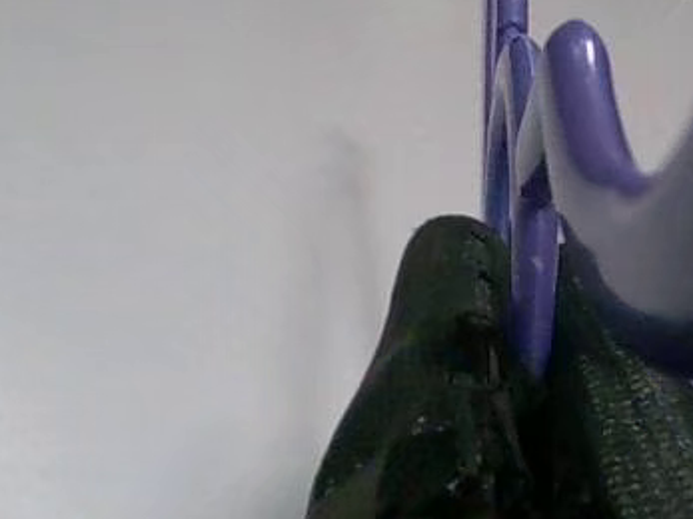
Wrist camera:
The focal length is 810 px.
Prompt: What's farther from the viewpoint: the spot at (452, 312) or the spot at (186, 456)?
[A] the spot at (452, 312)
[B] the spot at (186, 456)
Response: B

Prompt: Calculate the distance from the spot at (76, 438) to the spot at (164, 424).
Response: 2.4 centimeters

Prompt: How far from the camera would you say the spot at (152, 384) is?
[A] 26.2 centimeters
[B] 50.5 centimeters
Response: A

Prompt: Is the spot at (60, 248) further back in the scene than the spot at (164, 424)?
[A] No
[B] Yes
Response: B

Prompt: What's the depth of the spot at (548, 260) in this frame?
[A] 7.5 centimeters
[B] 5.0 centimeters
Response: A

